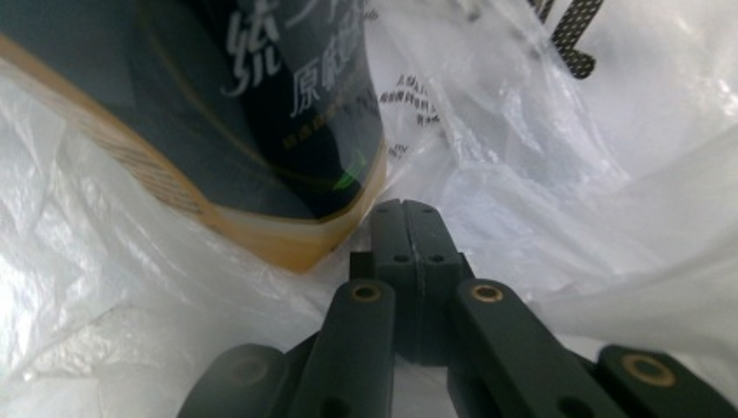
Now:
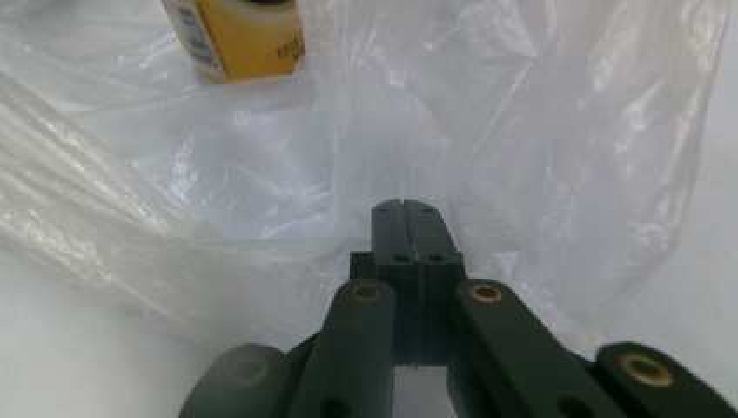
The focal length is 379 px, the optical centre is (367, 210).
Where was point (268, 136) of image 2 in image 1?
hidden
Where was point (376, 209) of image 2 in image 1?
moved
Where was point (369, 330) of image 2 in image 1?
on the gripper
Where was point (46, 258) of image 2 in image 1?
out of view
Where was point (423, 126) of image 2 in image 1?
hidden
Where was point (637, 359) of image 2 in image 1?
on the gripper
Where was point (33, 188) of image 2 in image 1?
out of view
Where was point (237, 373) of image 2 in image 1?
on the gripper
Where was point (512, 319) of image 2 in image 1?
on the gripper
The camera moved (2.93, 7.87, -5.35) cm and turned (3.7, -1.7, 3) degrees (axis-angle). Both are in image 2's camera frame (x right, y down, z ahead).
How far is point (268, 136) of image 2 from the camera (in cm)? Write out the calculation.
Same point in image 1: hidden, so can't triangulate
Depth ≈ 14.1 cm
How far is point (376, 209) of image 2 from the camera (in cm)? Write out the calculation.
Same point in image 1: it moved, so can't triangulate
Depth ≈ 10.8 cm
